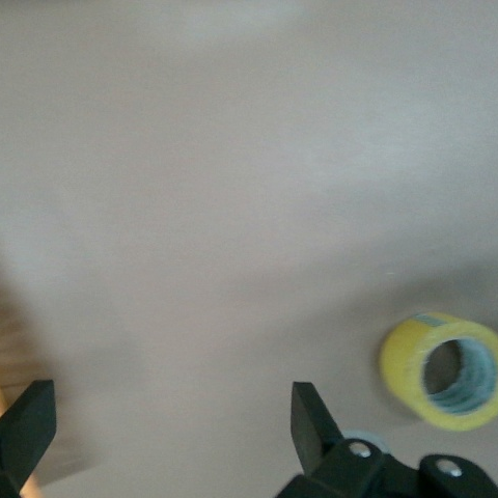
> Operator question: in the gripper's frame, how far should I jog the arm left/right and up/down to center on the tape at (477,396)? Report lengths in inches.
11.5 inches right, 4.1 inches down.
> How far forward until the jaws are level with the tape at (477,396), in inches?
About 9.1 inches.
